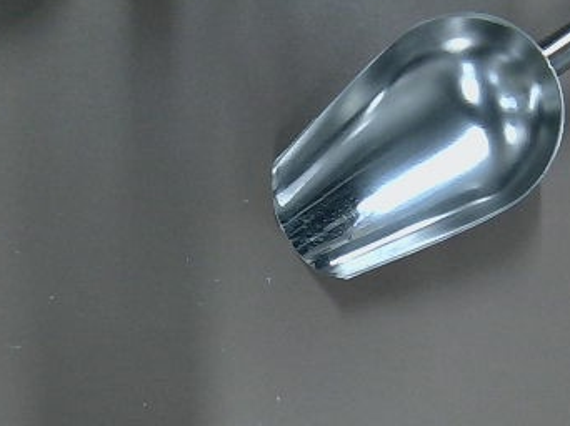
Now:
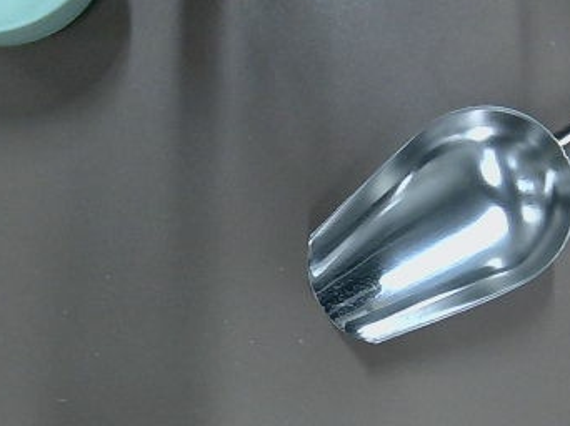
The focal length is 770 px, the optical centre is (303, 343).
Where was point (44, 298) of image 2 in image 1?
out of view
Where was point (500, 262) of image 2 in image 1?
[481, 186]
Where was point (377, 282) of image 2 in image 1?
[348, 212]
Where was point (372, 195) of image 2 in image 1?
[342, 115]
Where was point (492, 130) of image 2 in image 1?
[471, 41]
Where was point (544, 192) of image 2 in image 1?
[528, 109]
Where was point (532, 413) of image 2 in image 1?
[518, 351]
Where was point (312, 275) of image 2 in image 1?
[278, 205]
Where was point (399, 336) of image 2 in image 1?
[372, 271]
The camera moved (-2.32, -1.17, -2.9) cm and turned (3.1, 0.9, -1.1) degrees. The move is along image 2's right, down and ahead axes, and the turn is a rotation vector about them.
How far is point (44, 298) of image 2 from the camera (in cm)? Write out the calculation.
Match in image 1: out of view, so can't triangulate
Depth ≈ 43.8 cm
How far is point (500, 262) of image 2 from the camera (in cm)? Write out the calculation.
Match in image 1: (481, 186)
Lens distortion: small
With the camera's turn undone = (481, 186) rotated by (-3.1, -0.9, 1.1) degrees = (469, 233)
Parallax in x = 469 − 500 = -31 px
Pixels from centre = 469 − 303 = 166 px
Depth = (focal length × move right − pixels from centre × move ahead) / parallax = (770 × (-2.32) − 166 × (-2.9)) / (-31) = (-1786.4 − (-481.4)) / (-31) = -1305 / (-31) = 42.1 cm
